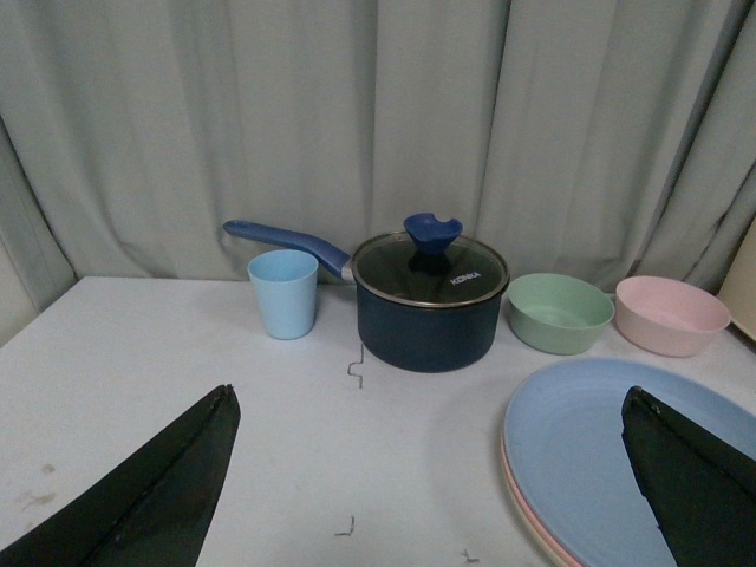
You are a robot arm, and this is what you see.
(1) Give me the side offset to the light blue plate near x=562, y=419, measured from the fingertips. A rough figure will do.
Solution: 6 in right.
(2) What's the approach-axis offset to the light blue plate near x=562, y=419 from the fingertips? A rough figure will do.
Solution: 9 in.
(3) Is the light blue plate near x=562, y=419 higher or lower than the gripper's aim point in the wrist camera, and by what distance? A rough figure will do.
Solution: 10 in down.
